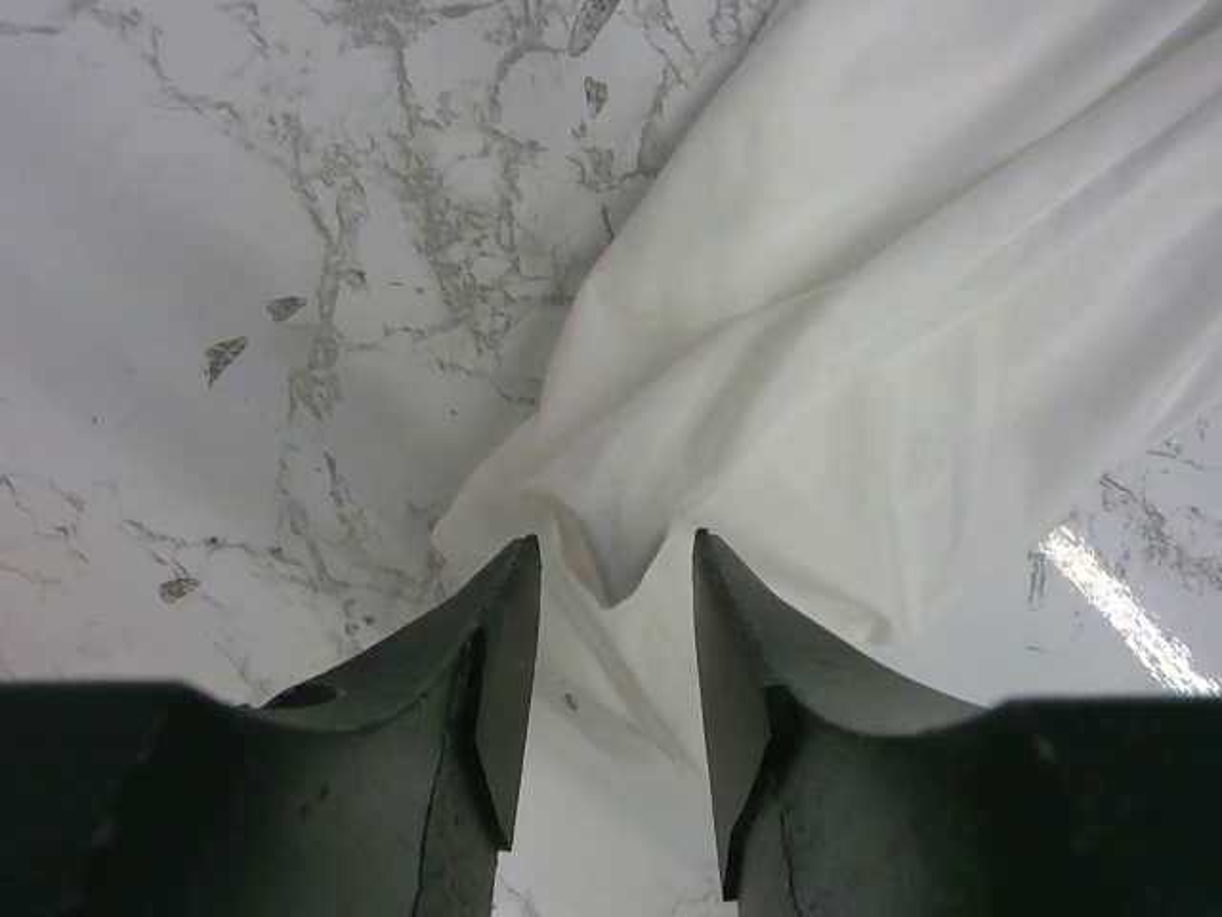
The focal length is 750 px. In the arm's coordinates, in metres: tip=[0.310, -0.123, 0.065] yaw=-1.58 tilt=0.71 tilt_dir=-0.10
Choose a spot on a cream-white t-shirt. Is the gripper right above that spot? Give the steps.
Cream-white t-shirt: pixel (860, 325)
Going straight down, the gripper lands at: (613, 554)
Offset right in the image ≈ 0.060 m
Offset up in the image ≈ 0.045 m
Image right, in the arm's axes = (cos(yaw), sin(yaw)) = (cos(-1.58), sin(-1.58)) = (-0.009, -1.000)
Image up, in the arm's axes = (-sin(yaw), cos(yaw)) = (1.000, -0.009)
Move = offset right × image right + offset up × image up = 0.060 × (-0.009, -1.000) + 0.045 × (1.000, -0.009) = (0.044, -0.060) m
Target = tip + move = (0.310, -0.123) + (0.044, -0.060) = (0.354, -0.183) m
Length of the move = √(0.044² + (-0.060)²) = 0.074 m
Lined up (within 0.02 m)? 0.074 ≥ 0.02, so no
